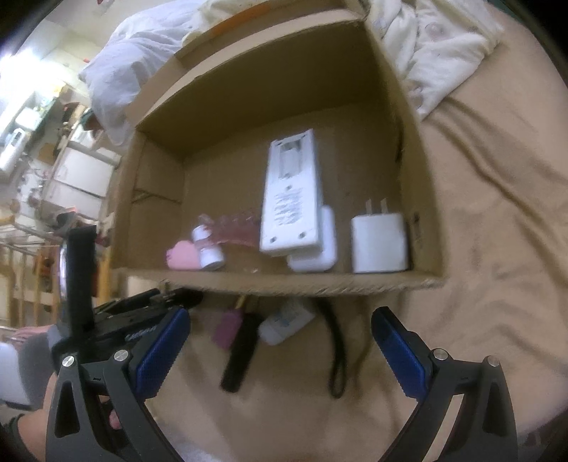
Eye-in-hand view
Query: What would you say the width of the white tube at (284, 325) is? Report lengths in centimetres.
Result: 2.5 cm, roughly.
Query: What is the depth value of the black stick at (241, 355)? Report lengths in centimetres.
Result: About 18.9 cm from the camera.
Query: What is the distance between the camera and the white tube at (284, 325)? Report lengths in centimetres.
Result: The depth is 16.9 cm.
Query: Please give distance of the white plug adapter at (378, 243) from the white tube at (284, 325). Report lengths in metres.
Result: The distance is about 0.097 m.
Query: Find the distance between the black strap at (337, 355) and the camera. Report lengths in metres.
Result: The black strap at (337, 355) sits about 0.157 m away.
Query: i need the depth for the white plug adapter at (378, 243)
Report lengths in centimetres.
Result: That's 14.6 cm.
